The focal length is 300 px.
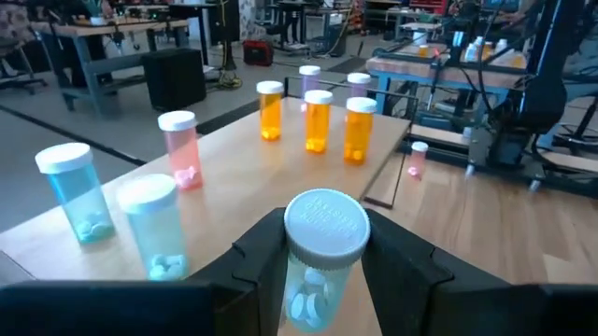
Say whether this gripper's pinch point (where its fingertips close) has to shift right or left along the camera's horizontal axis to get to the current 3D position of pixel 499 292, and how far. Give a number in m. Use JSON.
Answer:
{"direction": "right", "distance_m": 0.019}

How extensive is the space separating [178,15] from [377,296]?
4.481 meters

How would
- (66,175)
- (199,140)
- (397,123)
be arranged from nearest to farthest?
(66,175) → (199,140) → (397,123)

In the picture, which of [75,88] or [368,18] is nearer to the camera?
[75,88]

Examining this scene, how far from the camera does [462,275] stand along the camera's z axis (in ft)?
0.202

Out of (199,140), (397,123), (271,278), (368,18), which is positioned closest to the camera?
(271,278)

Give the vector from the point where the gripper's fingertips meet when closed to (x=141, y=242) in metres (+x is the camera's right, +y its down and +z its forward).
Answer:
(-0.093, 0.018, 0.046)

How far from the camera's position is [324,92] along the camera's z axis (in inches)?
11.82

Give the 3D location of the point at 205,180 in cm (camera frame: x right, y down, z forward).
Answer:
(-8.5, 0.9, 26.8)

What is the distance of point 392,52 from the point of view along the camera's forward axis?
5.703 ft

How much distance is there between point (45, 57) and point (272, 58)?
3.044 m

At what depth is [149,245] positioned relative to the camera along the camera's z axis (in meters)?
0.158

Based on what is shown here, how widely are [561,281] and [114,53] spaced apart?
3849 mm

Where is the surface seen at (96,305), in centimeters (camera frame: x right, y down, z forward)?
(-2.3, 1.5, 3.4)

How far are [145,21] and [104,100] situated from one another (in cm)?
100.1

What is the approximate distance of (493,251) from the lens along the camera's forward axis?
15.98 inches

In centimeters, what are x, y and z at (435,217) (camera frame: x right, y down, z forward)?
(20.9, 7.2, 46.6)

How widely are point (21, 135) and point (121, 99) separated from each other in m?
1.079

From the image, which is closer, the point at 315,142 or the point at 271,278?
the point at 271,278

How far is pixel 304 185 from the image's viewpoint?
0.874 ft

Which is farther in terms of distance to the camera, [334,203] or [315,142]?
[315,142]

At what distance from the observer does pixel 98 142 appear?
8.044ft

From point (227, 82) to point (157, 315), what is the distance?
404.0cm

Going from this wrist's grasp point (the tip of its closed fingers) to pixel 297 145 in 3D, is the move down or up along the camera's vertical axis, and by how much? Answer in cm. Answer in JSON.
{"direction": "up", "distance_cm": 4.7}

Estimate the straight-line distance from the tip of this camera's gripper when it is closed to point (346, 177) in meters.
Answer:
0.173

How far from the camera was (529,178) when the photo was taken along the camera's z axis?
543 millimetres

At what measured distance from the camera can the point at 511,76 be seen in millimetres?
1327
